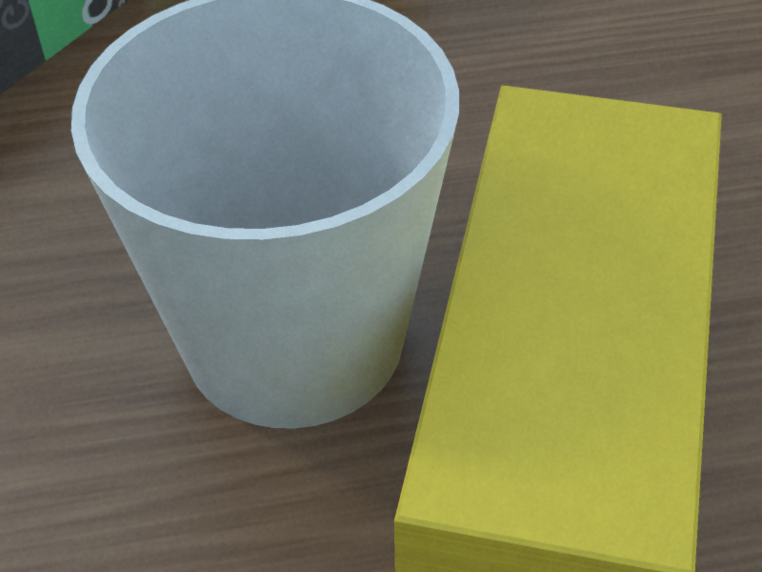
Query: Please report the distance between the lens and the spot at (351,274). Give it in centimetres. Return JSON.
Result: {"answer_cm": 26.1}
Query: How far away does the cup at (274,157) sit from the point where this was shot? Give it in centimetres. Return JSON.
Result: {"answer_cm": 32.8}
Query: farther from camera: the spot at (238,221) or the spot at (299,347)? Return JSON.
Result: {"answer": "spot at (238,221)"}
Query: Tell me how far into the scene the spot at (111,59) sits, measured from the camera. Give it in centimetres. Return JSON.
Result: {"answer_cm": 28.1}
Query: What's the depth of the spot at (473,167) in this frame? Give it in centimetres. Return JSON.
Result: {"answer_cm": 37.9}
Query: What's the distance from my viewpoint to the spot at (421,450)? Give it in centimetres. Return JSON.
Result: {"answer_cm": 25.6}
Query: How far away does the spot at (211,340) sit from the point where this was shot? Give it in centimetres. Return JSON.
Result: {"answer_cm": 28.2}
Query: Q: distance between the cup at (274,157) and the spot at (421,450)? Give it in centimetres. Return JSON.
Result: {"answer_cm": 10.8}
